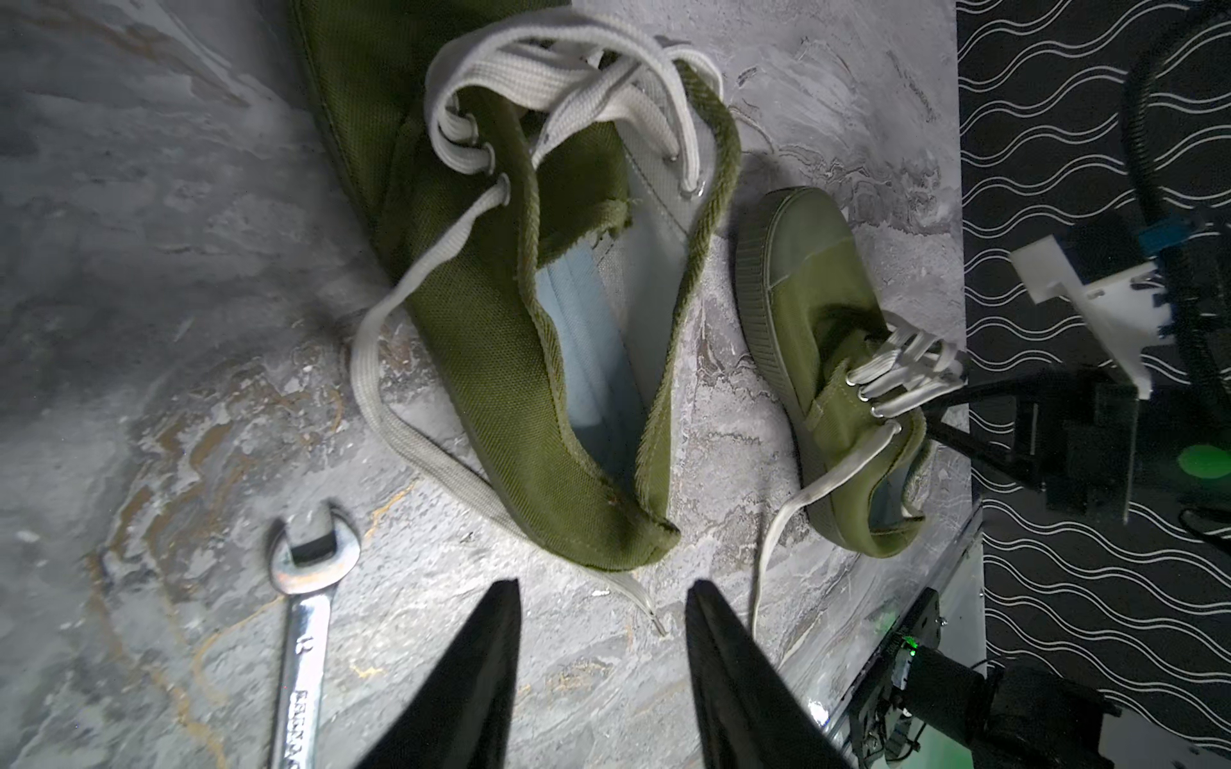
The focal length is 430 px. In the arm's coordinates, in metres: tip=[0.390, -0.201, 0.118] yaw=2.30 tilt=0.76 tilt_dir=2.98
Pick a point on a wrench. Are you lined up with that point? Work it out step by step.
Wrench: pixel (305, 580)
Spot straight below the gripper: (460, 491)
Gap right in the image ≈ -0.052 m
Gap up in the image ≈ -0.018 m
Image right, in the arm's axes = (cos(yaw), sin(yaw)) = (cos(2.30), sin(2.30)) = (-0.666, 0.746)
Image up, in the arm's axes = (-sin(yaw), cos(yaw)) = (-0.746, -0.666)
Move = gap right · image right + gap up · image up = -0.052 · (-0.666, 0.746) + (-0.018) · (-0.746, -0.666) = (0.048, -0.027) m
New position = tip + move = (0.390, -0.201) + (0.048, -0.027) = (0.438, -0.228) m
Distance to move = √(0.048² + (-0.027)²) = 0.055 m
Lined up (within 0.02 m)? 0.055 ≥ 0.02, so no
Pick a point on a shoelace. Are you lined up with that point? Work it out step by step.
Shoelace: pixel (553, 81)
Spot straight below the gripper: (460, 491)
Gap right in the image ≈ 0.002 m
Gap up in the image ≈ 0.120 m
Image right, in the arm's axes = (cos(yaw), sin(yaw)) = (cos(2.30), sin(2.30)) = (-0.666, 0.746)
Image up, in the arm's axes = (-sin(yaw), cos(yaw)) = (-0.746, -0.666)
Move = gap right · image right + gap up · image up = 0.002 · (-0.666, 0.746) + 0.120 · (-0.746, -0.666) = (-0.091, -0.078) m
New position = tip + move = (0.390, -0.201) + (-0.091, -0.078) = (0.299, -0.279) m
Distance to move = √((-0.091)² + (-0.078)²) = 0.120 m
Lined up (within 0.02 m)? 0.120 ≥ 0.02, so no
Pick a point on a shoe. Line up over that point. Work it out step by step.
Shoe: pixel (853, 372)
Spot straight below the gripper: (460, 491)
Gap right in the image ≈ 0.243 m
Gap up in the image ≈ 0.041 m
Image right, in the arm's axes = (cos(yaw), sin(yaw)) = (cos(2.30), sin(2.30)) = (-0.666, 0.746)
Image up, in the arm's axes = (-sin(yaw), cos(yaw)) = (-0.746, -0.666)
Move = gap right · image right + gap up · image up = 0.243 · (-0.666, 0.746) + 0.041 · (-0.746, -0.666) = (-0.192, 0.154) m
New position = tip + move = (0.390, -0.201) + (-0.192, 0.154) = (0.198, -0.047) m
Distance to move = √((-0.192)² + 0.154²) = 0.246 m
Lined up already (within 0.02 m)? 0.246 ≥ 0.02, so no
